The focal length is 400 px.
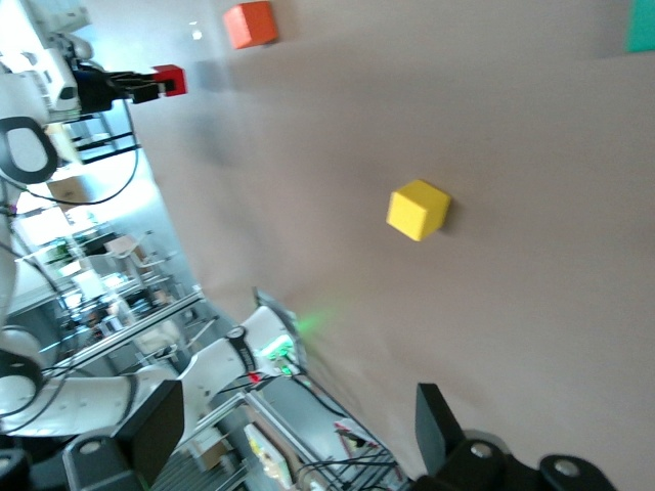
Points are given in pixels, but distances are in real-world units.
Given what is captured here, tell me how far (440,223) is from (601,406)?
27.4 centimetres

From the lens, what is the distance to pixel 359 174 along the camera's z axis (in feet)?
1.903

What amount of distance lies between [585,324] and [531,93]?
24.5 centimetres

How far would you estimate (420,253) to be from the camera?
21.89 inches

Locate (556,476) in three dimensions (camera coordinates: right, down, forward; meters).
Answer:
(0.054, 0.054, 0.093)

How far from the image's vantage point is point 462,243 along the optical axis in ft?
1.620

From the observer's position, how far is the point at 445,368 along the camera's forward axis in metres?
0.625

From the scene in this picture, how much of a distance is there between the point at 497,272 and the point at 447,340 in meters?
0.166

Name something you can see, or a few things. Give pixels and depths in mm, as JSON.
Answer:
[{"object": "red block", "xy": [179, 82], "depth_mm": 772}]

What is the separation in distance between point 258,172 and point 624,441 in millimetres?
707

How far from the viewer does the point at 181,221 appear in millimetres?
1384

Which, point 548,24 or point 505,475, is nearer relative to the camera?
point 505,475

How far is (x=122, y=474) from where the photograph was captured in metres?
0.095

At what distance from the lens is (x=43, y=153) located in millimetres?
573

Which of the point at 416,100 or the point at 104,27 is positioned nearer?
the point at 416,100

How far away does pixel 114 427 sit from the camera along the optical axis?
0.795 metres

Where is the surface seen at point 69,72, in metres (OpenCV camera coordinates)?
(-0.388, -0.261, 0.583)

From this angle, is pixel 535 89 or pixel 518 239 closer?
pixel 535 89
